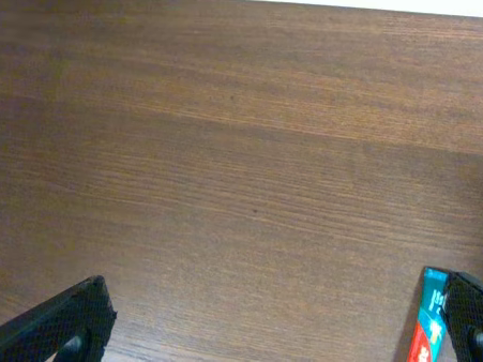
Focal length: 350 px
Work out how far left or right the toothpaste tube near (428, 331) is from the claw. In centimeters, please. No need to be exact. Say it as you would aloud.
Right by fourteen centimetres.
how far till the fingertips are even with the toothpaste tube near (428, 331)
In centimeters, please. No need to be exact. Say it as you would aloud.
Fifteen centimetres.
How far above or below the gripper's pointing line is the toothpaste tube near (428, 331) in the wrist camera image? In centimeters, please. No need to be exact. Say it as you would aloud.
Down by twenty-one centimetres.
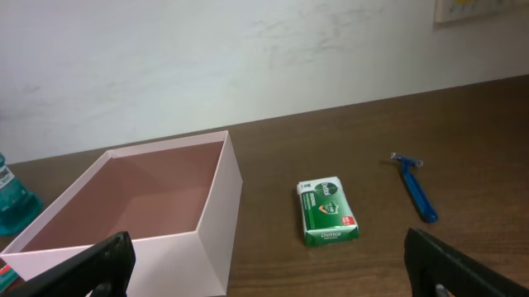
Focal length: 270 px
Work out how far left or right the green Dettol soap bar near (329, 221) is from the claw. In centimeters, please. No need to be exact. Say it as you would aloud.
Right by seven centimetres.
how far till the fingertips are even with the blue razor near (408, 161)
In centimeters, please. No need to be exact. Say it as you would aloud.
Twenty-six centimetres.
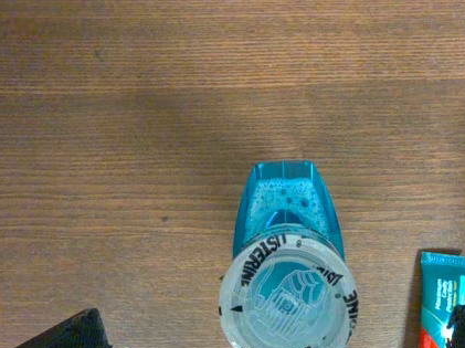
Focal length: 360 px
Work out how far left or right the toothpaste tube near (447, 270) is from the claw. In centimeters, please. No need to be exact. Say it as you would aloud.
Right by eleven centimetres.
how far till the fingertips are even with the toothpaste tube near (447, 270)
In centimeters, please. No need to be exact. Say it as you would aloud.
Thirteen centimetres.
